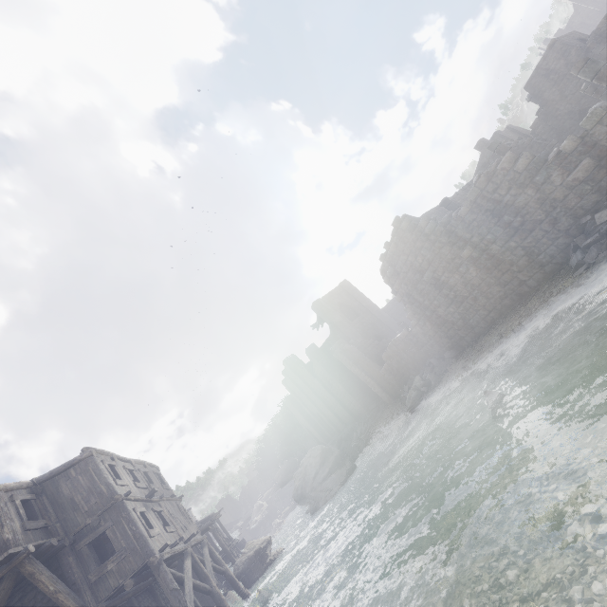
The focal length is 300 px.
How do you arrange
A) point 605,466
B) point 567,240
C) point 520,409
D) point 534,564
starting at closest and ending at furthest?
1. point 534,564
2. point 605,466
3. point 520,409
4. point 567,240

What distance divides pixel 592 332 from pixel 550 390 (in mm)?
1822

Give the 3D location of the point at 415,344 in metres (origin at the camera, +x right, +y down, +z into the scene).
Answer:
(7.56, 2.78, 20.42)

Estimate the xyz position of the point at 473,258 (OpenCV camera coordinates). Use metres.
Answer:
(8.05, -2.13, 14.35)

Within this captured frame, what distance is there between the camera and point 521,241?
12.5m

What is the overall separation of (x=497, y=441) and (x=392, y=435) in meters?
13.0

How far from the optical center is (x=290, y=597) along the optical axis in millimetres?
12414

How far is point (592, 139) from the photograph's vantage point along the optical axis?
31.0ft

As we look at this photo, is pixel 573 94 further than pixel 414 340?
Yes

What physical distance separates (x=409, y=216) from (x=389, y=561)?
47.5 ft

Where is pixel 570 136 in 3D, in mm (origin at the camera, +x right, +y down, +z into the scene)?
(8543, -5356, 9711)

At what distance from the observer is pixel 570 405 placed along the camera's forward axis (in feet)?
21.5

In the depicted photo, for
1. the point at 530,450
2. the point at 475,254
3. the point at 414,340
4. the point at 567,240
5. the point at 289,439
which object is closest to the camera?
the point at 530,450

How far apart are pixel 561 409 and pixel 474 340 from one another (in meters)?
10.7

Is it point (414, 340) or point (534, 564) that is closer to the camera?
point (534, 564)

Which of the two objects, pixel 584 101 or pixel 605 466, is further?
pixel 584 101

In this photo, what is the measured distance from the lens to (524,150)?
26.6 meters

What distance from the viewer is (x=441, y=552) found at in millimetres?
6262

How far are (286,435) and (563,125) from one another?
225ft

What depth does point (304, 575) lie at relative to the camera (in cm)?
1338

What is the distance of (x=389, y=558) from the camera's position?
7.98 meters

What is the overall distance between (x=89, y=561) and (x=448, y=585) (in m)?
13.5

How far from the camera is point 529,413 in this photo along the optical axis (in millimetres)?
7824
